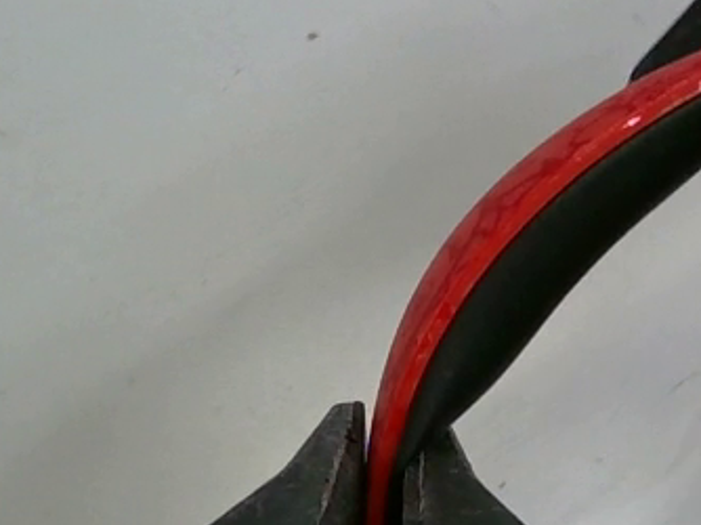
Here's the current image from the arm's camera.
Operator: What's the straight distance from the headband seen at (607, 139) over to pixel (452, 32)? Give it in centimeters. Roughly is fine. Leave out the unit.
Robot: 49
Operator: I need to know if pixel (26, 150) is closer than 40 cm to the camera. Write 1 for yes and 0 for no.
Robot: 0
Operator: Distance to pixel (452, 32) exceeds distance to the headband seen at (607, 139) by how much? Give it in centimeters. Roughly is fine. Leave out the unit.
Robot: 46
